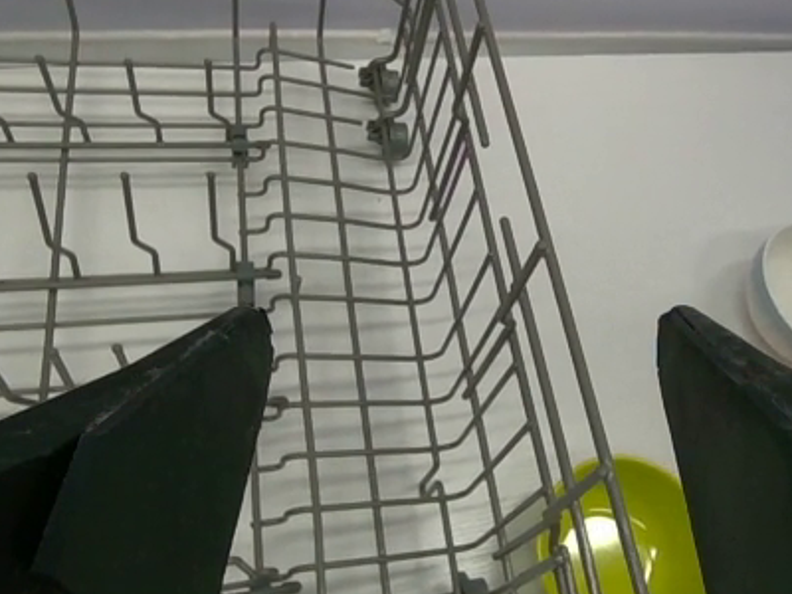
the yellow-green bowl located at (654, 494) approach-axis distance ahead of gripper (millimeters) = 98
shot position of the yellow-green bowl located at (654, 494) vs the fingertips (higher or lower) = lower
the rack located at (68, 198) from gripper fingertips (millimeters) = 429
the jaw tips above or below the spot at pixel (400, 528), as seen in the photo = above
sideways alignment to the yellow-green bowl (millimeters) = right: 106
